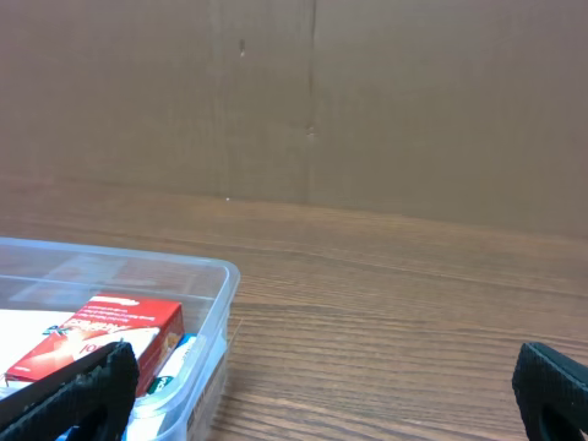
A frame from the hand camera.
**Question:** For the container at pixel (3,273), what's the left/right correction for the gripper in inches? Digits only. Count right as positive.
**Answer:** -10.0

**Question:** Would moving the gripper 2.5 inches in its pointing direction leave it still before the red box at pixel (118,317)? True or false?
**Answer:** true

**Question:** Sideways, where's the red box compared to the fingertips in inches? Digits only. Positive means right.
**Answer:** -5.6

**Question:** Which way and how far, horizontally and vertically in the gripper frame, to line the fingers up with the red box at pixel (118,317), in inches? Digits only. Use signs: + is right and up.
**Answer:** (-5.6, -4.2)

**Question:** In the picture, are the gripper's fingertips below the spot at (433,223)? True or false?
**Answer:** true

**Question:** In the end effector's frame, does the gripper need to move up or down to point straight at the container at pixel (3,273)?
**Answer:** down

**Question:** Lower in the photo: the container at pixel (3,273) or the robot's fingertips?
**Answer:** the robot's fingertips

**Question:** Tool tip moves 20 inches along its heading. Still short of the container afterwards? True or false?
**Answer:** false

